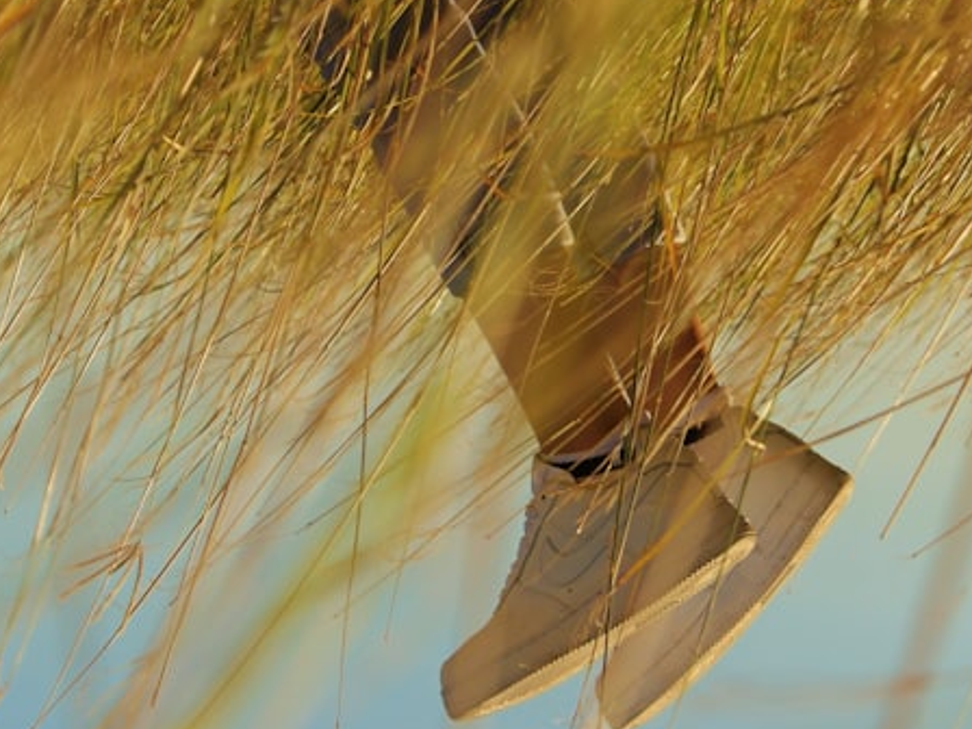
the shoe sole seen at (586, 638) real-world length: 0.28m
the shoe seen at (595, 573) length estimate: 0.26m
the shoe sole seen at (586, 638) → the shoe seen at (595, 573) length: 0.09m
